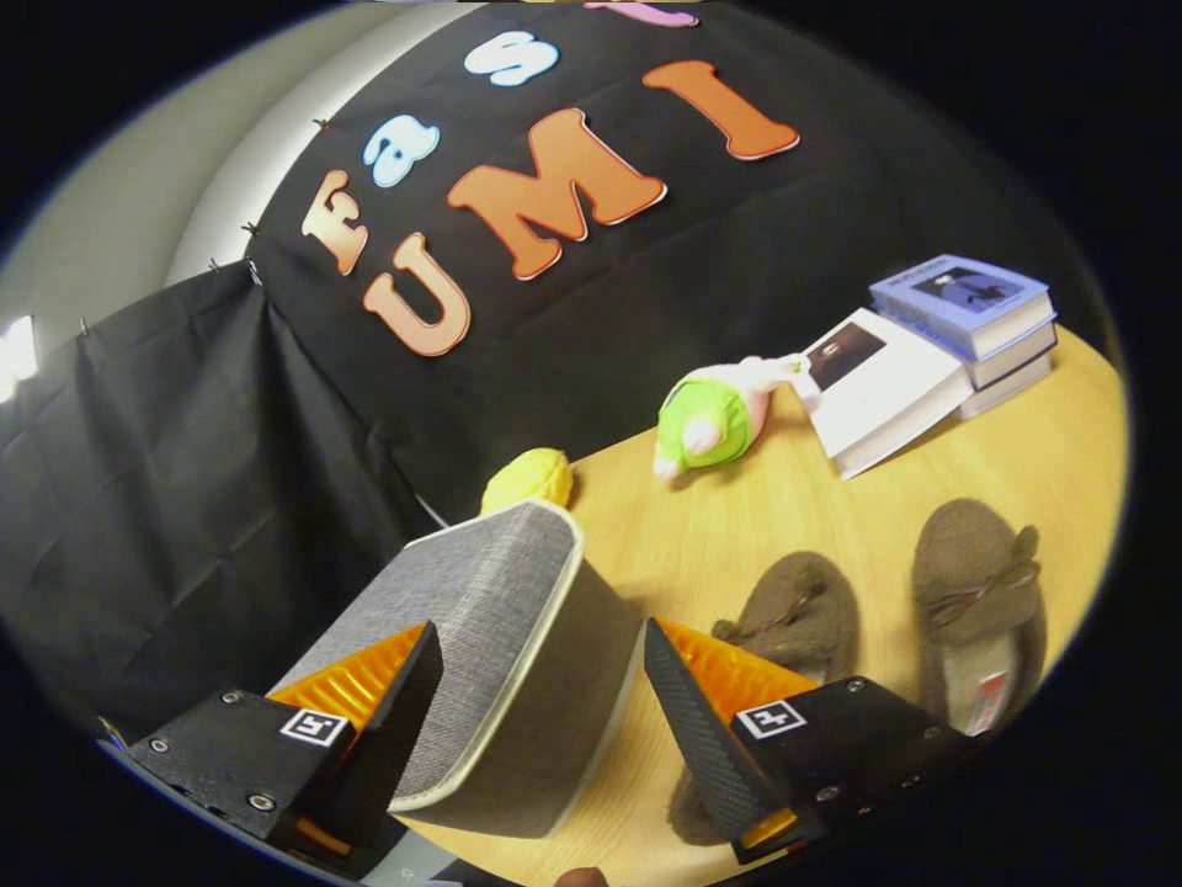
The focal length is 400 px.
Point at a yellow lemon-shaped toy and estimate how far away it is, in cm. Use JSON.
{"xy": [534, 478], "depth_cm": 62.3}
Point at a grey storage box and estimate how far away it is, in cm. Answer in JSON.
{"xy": [539, 630], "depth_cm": 21.8}
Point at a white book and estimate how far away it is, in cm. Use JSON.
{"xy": [884, 383], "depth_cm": 28.2}
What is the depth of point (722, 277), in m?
0.595
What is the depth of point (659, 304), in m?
0.674
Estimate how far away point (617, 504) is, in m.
0.574
